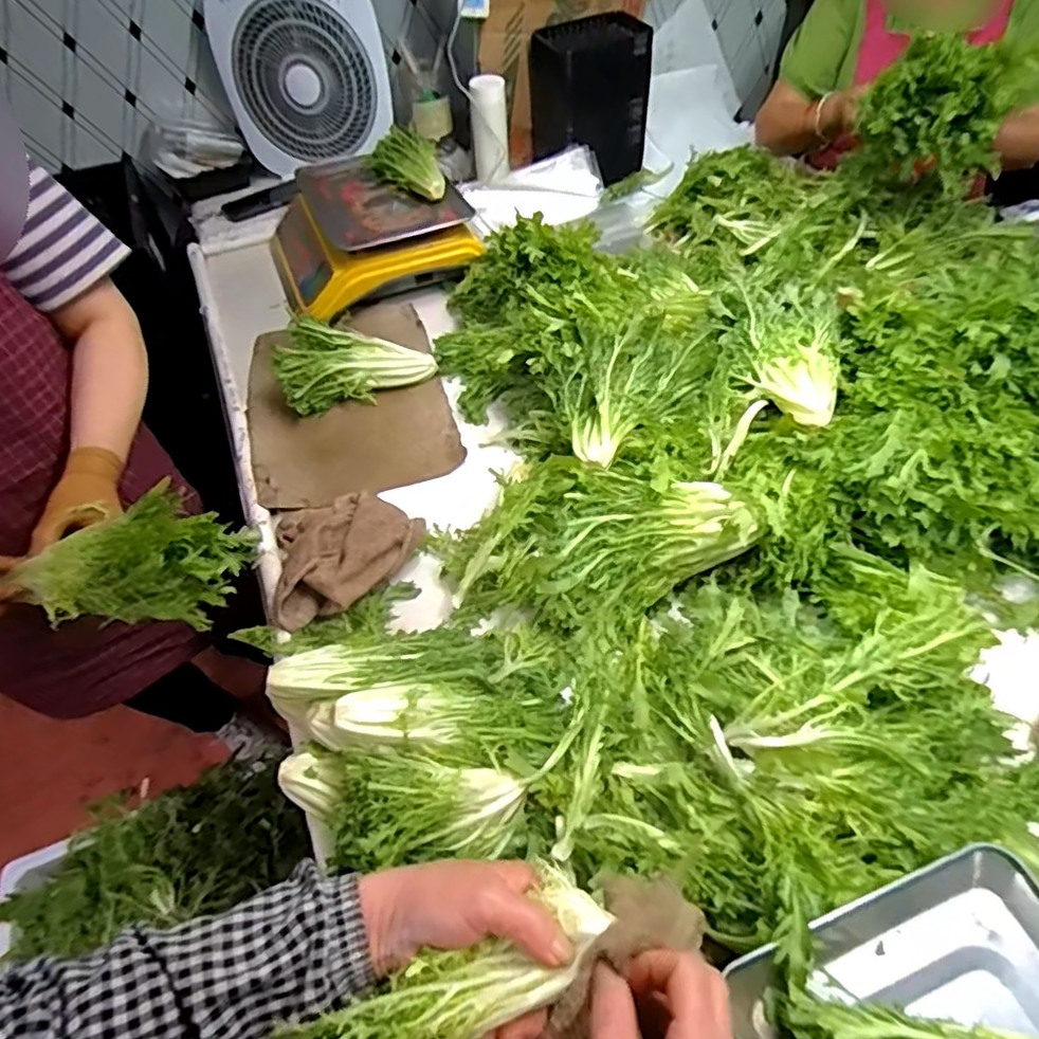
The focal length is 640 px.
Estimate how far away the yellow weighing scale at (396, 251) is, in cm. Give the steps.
Endpoints: (280, 281), (470, 204)
Physical size ≈ 36.0 cm
Apparent size = sqrt((470 - 280)^2 + (281 - 204)^2) = 205 px
Distance = focal length * physical size / apparent size = 640 * 36.0 / 205 = 112.4 cm
